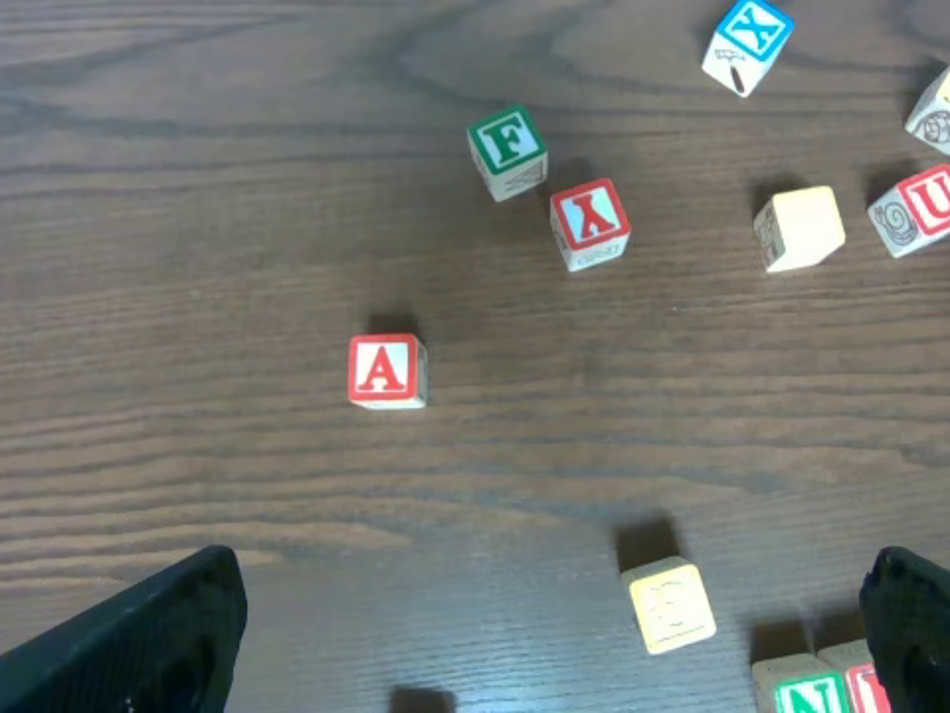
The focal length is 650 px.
If a robot asked for the item further left, in the camera's view, chose wrongly, which did it take, the green-faced cube near (507, 141) or the yellow-faced cube near (665, 583)?
Answer: the yellow-faced cube
A scan reads the image's pixels row by row starting from the bottom. Which does it reach first, the green-faced cube near (507, 141) or the yellow-faced cube near (665, 583)?
Answer: the yellow-faced cube
If only the right half of the picture were kept, would the yellow-faced cube near (665, 583) be cropped out?
Answer: no
